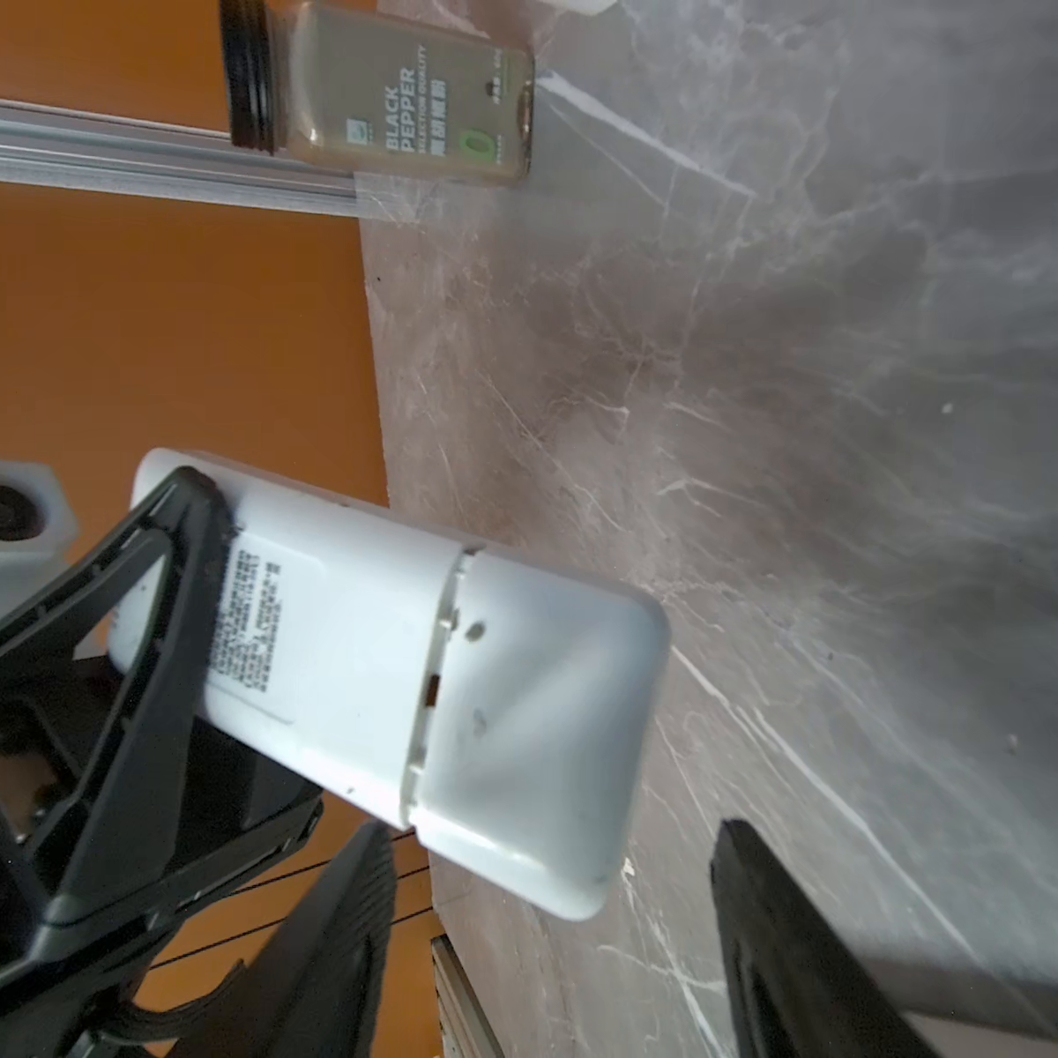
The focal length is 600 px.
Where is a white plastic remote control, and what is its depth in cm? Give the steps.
Position in the image: (366, 641)
Edge pixels: (338, 795), (424, 526)
Size in the image = √((424 − 338)² + (795 − 526)²) = 282 px
True size ≈ 5.2 cm
Distance = focal length × true size ÷ size in the image = 600 × 5.2 ÷ 282 = 11.1 cm
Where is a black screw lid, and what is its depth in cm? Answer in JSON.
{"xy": [248, 75], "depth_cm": 19.1}
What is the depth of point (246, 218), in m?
0.584
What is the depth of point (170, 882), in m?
0.132
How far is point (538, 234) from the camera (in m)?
0.238
